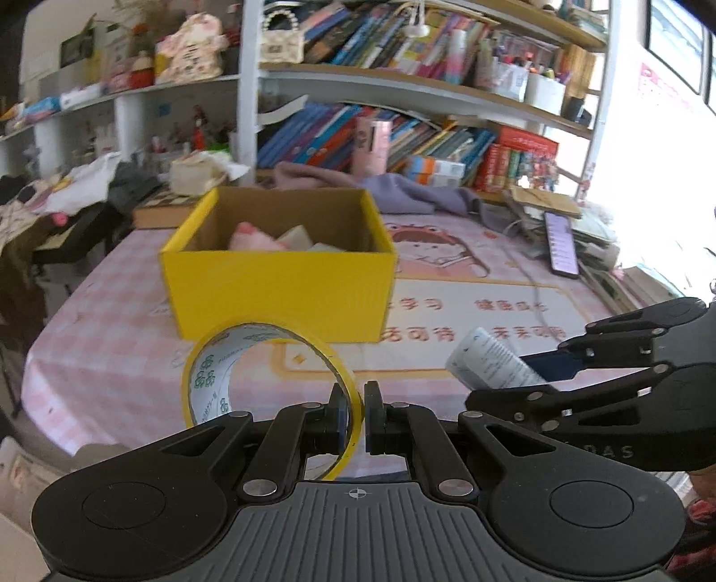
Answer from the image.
[request] What is the depth value of the point at <642, 254>?
1: 472 millimetres
2: 970 millimetres
[reply] 2: 970 millimetres
[request] What is the depth value of the point at <91, 212>?
1: 301 millimetres
2: 551 millimetres
[reply] 2: 551 millimetres
[request] What is the depth value of the point at <504, 453>?
1: 67 millimetres
2: 18 millimetres
3: 35 millimetres
4: 130 millimetres
[reply] 1: 67 millimetres
